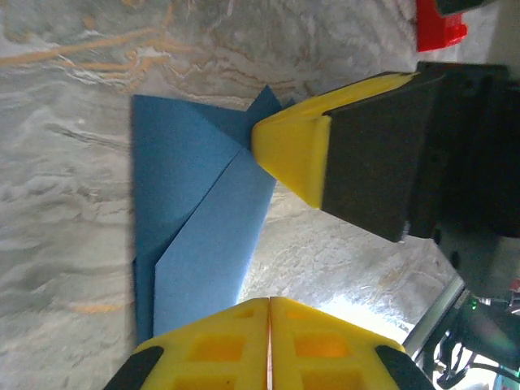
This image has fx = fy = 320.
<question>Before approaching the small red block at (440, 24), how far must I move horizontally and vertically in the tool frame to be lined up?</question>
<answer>right: 117 mm / up: 84 mm</answer>
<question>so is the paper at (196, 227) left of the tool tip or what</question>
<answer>yes</answer>
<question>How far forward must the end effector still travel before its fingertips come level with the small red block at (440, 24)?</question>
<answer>176 mm</answer>
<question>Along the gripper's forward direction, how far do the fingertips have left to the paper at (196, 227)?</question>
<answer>39 mm</answer>
